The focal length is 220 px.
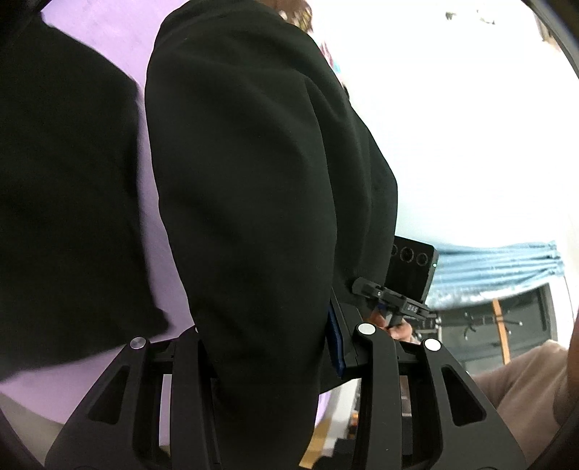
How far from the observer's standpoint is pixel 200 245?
0.08m

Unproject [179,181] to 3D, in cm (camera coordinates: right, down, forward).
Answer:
(-4.1, -2.1, 7.8)

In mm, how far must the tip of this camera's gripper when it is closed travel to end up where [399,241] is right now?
146

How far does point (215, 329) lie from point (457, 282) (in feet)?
5.84

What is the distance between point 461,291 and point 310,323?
1.76 metres

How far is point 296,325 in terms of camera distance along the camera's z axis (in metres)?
0.08

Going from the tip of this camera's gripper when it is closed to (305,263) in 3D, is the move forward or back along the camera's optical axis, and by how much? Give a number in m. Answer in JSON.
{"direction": "back", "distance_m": 0.045}

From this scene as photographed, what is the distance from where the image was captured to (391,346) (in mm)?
67

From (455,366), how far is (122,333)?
0.591ft

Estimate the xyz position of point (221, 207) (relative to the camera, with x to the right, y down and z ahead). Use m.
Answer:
(-0.024, -0.010, 0.079)

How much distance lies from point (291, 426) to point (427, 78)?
127.6 cm

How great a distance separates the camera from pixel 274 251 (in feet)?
0.27

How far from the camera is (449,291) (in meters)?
1.27

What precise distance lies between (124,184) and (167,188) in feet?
0.27

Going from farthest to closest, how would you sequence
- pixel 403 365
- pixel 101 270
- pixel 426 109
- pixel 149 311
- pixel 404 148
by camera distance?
pixel 404 148 → pixel 426 109 → pixel 149 311 → pixel 101 270 → pixel 403 365

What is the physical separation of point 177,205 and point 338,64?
1146 millimetres

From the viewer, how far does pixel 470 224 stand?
1.26 metres

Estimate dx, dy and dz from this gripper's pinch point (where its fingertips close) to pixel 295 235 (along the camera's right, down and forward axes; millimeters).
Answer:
(4, -35, -47)

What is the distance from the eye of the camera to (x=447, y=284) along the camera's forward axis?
50.80 inches

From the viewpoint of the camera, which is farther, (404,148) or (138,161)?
(404,148)

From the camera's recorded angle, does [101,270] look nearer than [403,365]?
No

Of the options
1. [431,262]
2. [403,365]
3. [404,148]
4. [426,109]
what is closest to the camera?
[403,365]

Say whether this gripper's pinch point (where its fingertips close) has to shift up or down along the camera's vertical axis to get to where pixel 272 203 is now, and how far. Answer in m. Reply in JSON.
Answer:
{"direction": "up", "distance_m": 0.047}

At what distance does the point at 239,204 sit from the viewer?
0.08m

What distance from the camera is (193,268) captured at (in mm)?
81

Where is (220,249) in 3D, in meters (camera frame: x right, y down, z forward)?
(-0.024, 0.005, 0.081)

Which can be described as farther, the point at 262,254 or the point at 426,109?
the point at 426,109
